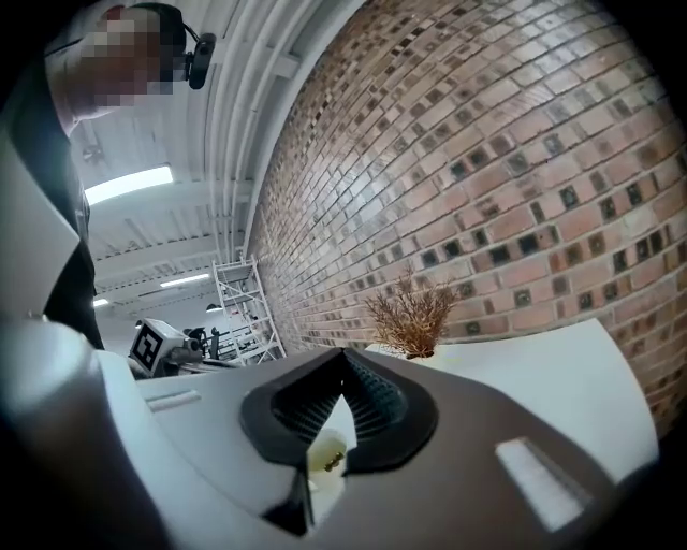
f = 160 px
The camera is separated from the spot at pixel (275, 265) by 63 inches.
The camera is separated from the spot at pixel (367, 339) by 30 inches.
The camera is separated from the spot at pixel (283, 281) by 59 inches.
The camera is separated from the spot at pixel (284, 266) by 55 inches.
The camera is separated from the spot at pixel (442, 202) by 15 inches.
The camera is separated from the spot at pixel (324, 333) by 42 inches.
